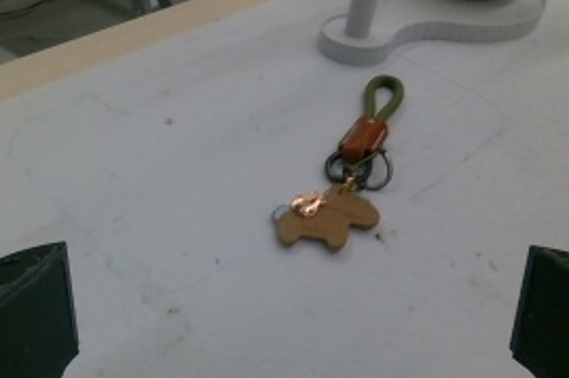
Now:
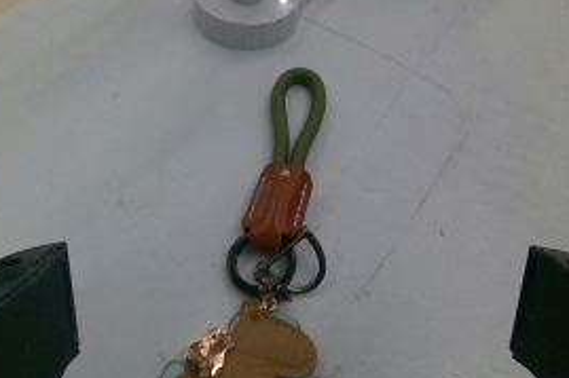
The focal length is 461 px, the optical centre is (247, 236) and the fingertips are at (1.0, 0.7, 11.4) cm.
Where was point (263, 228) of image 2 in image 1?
[352, 146]
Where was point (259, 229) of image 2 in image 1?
[349, 146]
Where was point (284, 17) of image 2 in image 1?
[380, 47]
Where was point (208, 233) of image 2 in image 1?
[314, 151]
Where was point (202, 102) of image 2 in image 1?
[317, 87]
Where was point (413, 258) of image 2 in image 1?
[455, 186]
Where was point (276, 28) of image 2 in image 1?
[373, 53]
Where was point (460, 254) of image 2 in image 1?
[489, 189]
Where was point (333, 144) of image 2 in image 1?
[405, 120]
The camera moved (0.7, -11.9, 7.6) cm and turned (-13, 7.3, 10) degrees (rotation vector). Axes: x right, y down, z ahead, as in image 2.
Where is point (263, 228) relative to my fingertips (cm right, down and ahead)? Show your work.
Same point in image 1: (352, 146)
Lens distortion: small
Corrected for the turn = (352, 146) rotated by (13, -7.3, -10) degrees = (270, 20)
Disparity in y = 20 - 228 = -208 px
Pixels from centre = 20 - 236 = -216 px
Depth = (focal length * move down - pixels from centre * move ahead) / disparity = (461 * (-11.9) - (-216) * 7.6) / (-208) = (-5485.9 - (-1641.6)) / (-208) = -3844.3 / (-208) = 18.5 cm
Right of the camera = (x - centre x) * depth / focal length = (263 - 247) * 18.5 / 461 = 0.6 cm
Down from the camera = (y - centre y) * depth / focal length = (228 - 236) * 18.5 / 461 = -0.3 cm
Offset = (right, down, depth) - fingertips = (0.6, -0.3, 18.5) - (1.0, 0.7, 11.4) = (-0.4, -1.0, 7.1) cm
Between the fingers? no
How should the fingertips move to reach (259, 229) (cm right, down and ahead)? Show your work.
Same point in image 1: (349, 146)
Lens distortion: small
Corrected for the turn = (349, 146) rotated by (13, -7.3, -10) degrees = (267, 21)
Disparity in y = 21 - 229 = -208 px
Pixels from centre = 21 - 236 = -215 px
Depth = (focal length * move down - pixels from centre * move ahead) / disparity = (461 * (-11.9) - (-215) * 7.6) / (-208) = (-5485.9 - (-1634)) / (-208) = -3851.9 / (-208) = 18.5 cm
Right of the camera = (x - centre x) * depth / focal length = (259 - 247) * 18.5 / 461 = 0.5 cm
Down from the camera = (y - centre y) * depth / focal length = (229 - 236) * 18.5 / 461 = -0.3 cm
Offset = (right, down, depth) - fingertips = (0.5, -0.3, 18.5) - (1.0, 0.7, 11.4) = (-0.5, -1.0, 7.1) cm
Between the fingers? no
